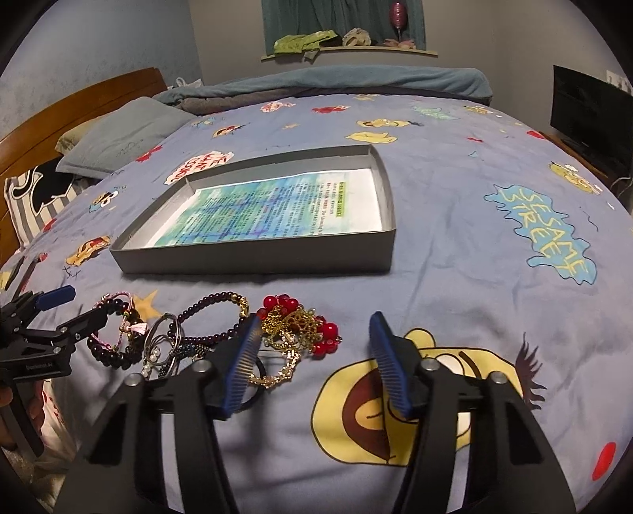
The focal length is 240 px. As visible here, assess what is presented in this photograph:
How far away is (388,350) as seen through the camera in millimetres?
88

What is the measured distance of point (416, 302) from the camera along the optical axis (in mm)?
141

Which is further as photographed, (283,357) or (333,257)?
(333,257)

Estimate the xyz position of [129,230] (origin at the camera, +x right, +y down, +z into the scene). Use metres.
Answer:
(-0.232, -0.037, 0.244)

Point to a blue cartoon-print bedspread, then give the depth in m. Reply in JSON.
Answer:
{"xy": [475, 245], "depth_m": 0.180}

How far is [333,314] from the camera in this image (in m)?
0.15

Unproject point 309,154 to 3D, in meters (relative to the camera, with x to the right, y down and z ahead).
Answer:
(-0.005, -0.140, 0.305)

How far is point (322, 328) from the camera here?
0.14 meters

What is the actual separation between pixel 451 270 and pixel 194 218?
0.971 feet

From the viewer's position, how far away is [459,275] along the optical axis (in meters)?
0.15

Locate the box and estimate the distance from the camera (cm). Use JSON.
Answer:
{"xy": [257, 257], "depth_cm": 17.4}

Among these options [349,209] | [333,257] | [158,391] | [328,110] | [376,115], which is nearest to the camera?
[158,391]

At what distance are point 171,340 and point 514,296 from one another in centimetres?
26.9

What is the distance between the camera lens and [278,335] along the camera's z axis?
0.484ft

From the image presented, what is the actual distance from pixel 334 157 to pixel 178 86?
2.14 metres

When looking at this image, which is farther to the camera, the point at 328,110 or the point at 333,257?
the point at 328,110

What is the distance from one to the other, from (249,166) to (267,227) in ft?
0.46

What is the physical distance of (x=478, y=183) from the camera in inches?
9.91

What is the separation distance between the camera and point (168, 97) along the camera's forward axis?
1.03 metres
